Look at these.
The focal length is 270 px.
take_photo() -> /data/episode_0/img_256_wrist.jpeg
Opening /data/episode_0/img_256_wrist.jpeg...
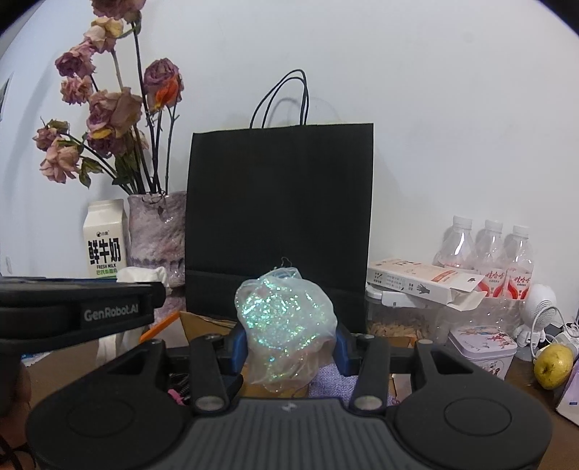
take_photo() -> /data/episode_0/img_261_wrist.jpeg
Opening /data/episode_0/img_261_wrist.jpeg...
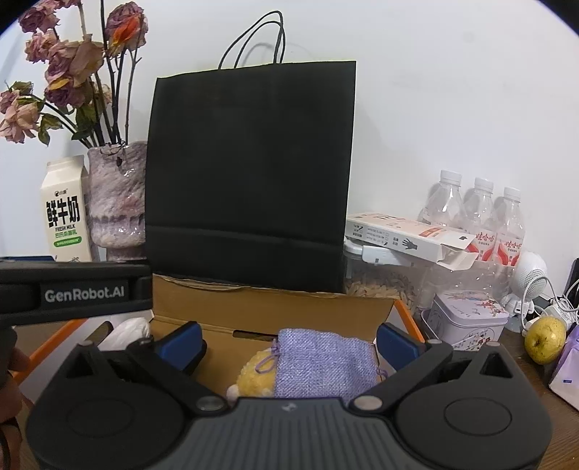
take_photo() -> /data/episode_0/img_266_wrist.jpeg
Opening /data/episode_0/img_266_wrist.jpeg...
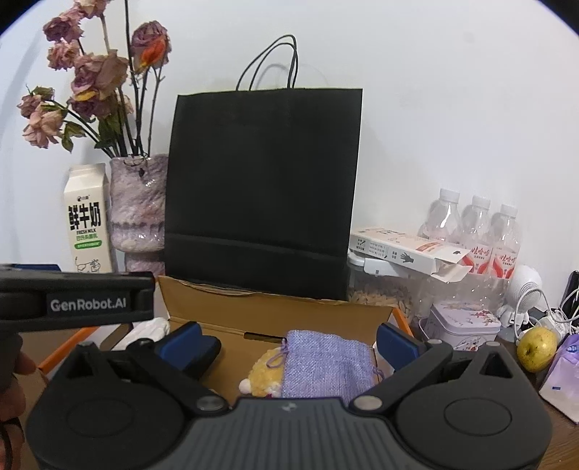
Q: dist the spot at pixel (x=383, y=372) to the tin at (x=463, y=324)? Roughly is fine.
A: 0.13 m
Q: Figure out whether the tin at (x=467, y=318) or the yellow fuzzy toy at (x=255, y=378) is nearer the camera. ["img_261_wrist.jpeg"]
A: the yellow fuzzy toy
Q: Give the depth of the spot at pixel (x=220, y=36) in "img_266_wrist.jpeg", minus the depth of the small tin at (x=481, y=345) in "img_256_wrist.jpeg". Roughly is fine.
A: 0.06 m
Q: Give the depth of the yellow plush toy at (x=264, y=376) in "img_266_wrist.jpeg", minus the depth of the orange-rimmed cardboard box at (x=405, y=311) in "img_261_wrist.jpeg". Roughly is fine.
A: -0.03 m
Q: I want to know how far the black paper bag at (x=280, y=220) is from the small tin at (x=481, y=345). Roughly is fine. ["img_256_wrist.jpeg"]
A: 0.32 m
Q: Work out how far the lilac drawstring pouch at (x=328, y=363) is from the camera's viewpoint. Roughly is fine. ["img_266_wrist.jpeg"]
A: 0.22 m
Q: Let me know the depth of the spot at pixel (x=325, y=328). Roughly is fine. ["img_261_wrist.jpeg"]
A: 0.31 m
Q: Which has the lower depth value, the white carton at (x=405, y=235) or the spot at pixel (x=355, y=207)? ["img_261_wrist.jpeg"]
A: the white carton at (x=405, y=235)
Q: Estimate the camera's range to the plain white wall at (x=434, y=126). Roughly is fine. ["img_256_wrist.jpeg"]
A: 0.35 m
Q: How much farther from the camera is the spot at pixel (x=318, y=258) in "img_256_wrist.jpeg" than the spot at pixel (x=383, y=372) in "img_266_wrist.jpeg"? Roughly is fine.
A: 0.06 m
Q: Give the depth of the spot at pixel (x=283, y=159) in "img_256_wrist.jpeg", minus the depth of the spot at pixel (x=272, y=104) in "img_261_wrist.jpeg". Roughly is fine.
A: 0.06 m
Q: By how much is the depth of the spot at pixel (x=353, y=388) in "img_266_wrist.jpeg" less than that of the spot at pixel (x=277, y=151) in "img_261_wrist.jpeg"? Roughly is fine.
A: 0.06 m
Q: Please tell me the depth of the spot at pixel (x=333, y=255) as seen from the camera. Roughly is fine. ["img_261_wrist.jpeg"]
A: 0.29 m
